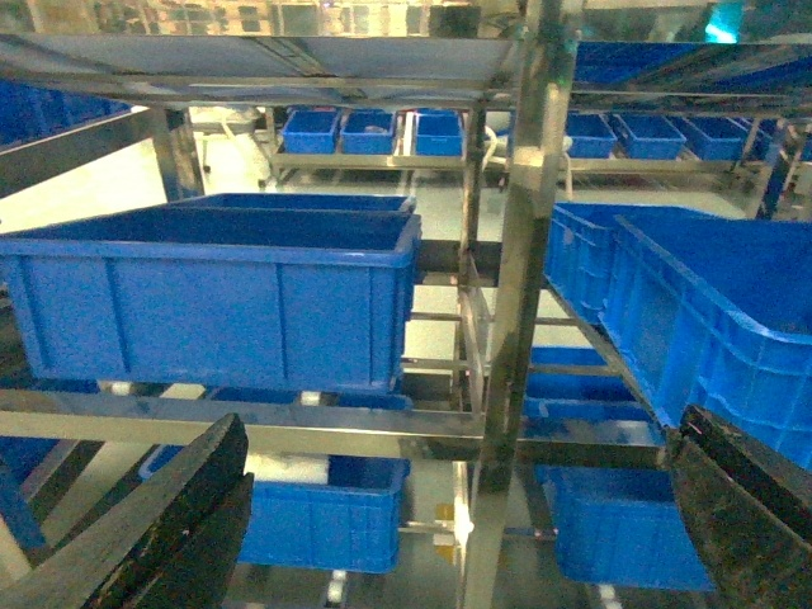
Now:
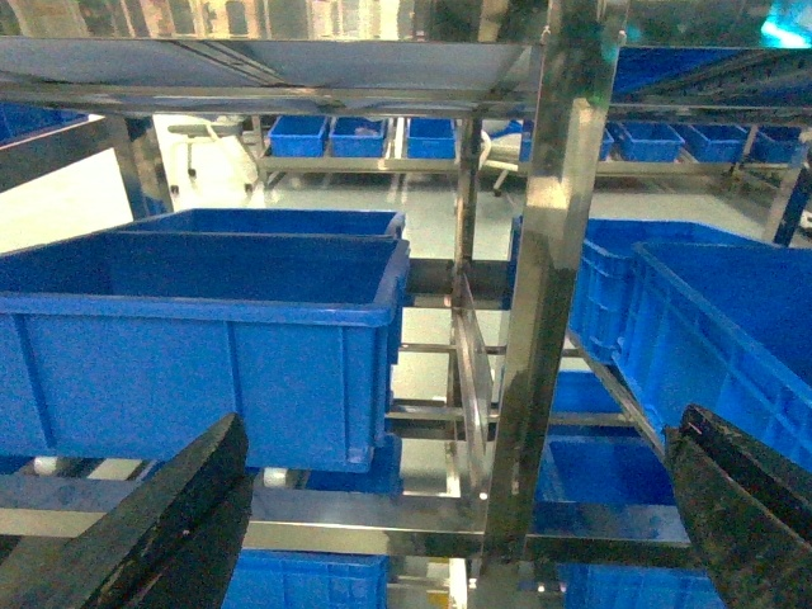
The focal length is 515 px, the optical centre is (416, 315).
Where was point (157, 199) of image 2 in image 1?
[192, 189]
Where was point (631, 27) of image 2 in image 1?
[584, 26]
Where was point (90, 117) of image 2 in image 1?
[134, 109]
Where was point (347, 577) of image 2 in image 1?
[364, 506]
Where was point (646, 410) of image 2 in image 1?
[624, 354]
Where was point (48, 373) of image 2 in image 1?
[128, 309]
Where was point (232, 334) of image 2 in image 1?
[280, 274]
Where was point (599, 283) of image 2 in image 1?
[588, 253]
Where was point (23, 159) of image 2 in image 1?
[81, 144]
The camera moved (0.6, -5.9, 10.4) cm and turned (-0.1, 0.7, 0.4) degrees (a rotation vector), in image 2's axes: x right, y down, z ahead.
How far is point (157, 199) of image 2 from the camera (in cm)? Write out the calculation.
Match in image 1: (192, 189)
Lens distortion: small
Corrected for the turn = (192, 189) rotated by (0.1, -0.7, -0.4) degrees = (183, 189)
Parallax in x = 183 - 157 = 26 px
Pixels from centre = 183 - 416 = -233 px
Depth = (focal length * move right - pixels from centre * move ahead) / parallax = (515 * 0.6 - (-233) * 10.4) / 26 = (309 - (-2423.2)) / 26 = 2732.2 / 26 = 105.1 cm
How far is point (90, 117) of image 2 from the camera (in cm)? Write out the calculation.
Match in image 1: (134, 109)
Lens distortion: small
Corrected for the turn = (134, 109) rotated by (0.1, -0.7, -0.4) degrees = (124, 109)
Parallax in x = 124 - 90 = 34 px
Pixels from centre = 124 - 416 = -292 px
Depth = (focal length * move right - pixels from centre * move ahead) / parallax = (515 * 0.6 - (-292) * 10.4) / 34 = (309 - (-3036.8)) / 34 = 3345.8 / 34 = 98.4 cm
